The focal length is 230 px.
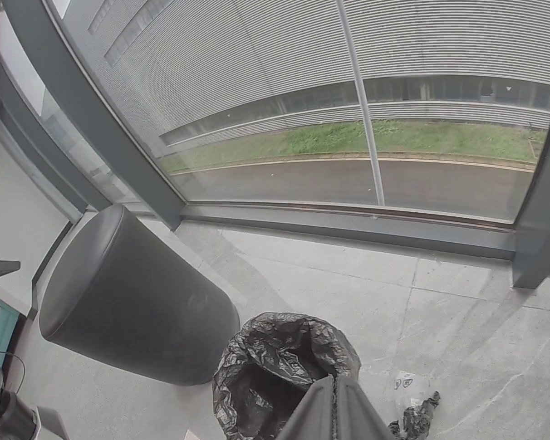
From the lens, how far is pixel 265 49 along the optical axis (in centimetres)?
49.2

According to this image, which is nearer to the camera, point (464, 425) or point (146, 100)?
point (464, 425)

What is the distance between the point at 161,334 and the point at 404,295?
57.4 centimetres

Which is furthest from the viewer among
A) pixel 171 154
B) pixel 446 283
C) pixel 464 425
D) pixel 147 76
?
pixel 171 154

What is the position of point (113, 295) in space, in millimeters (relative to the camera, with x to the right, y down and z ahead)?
(-297, 123, 384)

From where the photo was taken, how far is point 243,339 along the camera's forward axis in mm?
377

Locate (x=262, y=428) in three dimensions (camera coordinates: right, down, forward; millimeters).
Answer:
(-37, 327, 296)

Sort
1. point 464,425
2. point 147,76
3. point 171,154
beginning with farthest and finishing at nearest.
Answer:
point 171,154, point 147,76, point 464,425

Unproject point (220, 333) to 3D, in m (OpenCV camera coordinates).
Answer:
(-0.153, 0.288, 0.581)

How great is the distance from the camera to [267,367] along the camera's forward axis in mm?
358

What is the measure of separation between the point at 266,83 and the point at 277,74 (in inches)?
1.63

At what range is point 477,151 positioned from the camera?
39.2 cm

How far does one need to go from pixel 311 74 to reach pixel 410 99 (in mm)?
220

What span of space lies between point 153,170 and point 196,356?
895 mm

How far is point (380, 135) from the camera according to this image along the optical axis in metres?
0.512

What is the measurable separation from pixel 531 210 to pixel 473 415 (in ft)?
1.553

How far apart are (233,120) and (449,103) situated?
0.572 meters

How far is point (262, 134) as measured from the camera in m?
0.701

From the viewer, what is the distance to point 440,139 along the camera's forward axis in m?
0.432

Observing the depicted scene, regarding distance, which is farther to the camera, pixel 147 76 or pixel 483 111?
pixel 147 76

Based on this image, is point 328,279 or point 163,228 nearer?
point 328,279

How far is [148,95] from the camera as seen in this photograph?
78.7 centimetres

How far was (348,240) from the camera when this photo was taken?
71.2 centimetres
